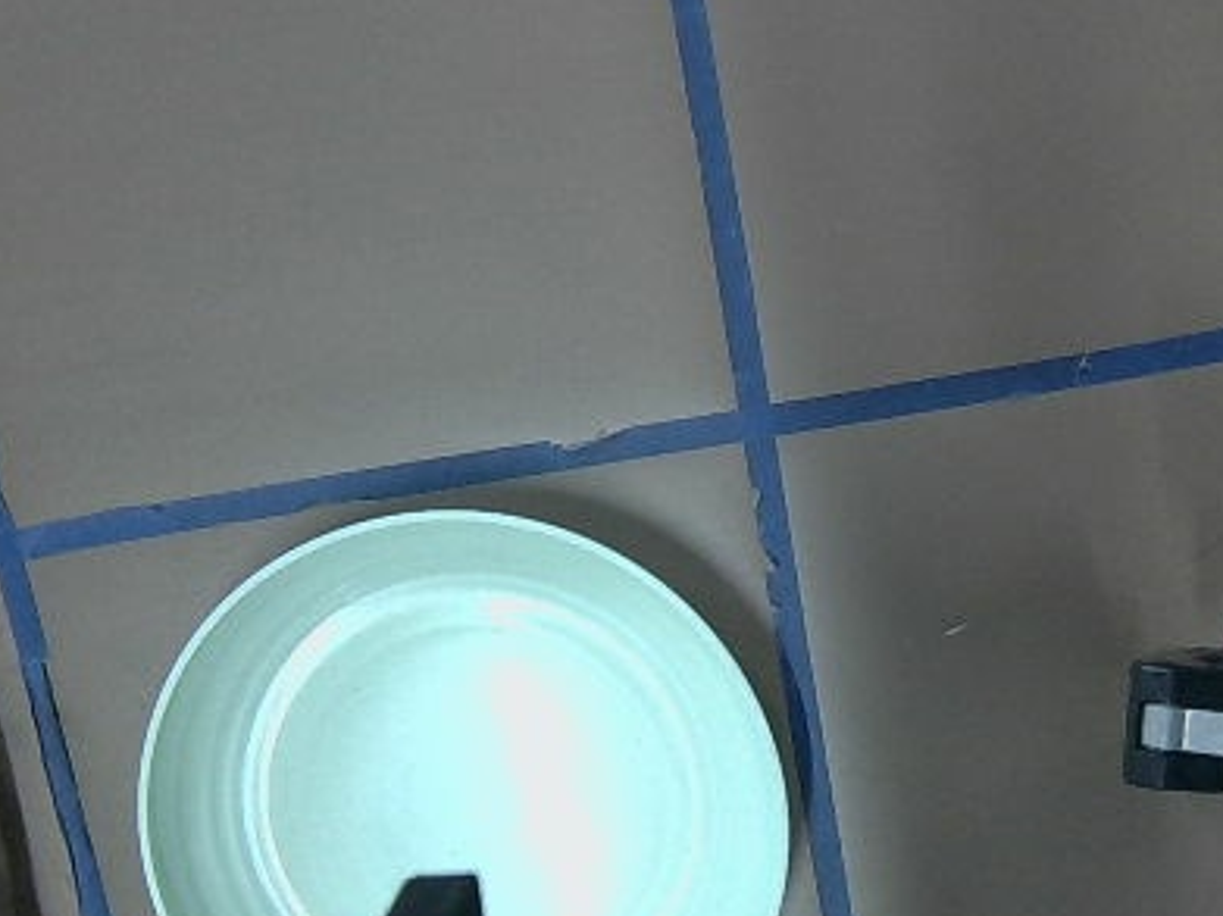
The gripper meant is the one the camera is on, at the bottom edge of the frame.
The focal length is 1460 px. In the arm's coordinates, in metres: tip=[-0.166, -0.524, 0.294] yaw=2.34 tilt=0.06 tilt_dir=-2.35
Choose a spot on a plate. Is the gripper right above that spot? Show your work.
Plate: at (439, 689)
Spot straight below the gripper: (877, 545)
Error right in the picture: about -0.136 m
Error up in the picture: about -0.043 m
Picture right, in the arm's axes = (cos(yaw), sin(yaw)) = (cos(2.34), sin(2.34)) = (-0.696, 0.718)
Picture up, in the arm's axes = (-sin(yaw), cos(yaw)) = (-0.718, -0.696)
Move = error right * picture right + error up * picture up = -0.136 * (-0.696, 0.718) + (-0.043) * (-0.718, -0.696) = (0.126, -0.068) m
Target = tip + move = (-0.166, -0.524) + (0.126, -0.068) = (-0.040, -0.592) m
Distance to move = sqrt(0.126^2 + (-0.068)^2) = 0.143 m
Lined up (within 0.02 m)? 0.143 >= 0.02, so no
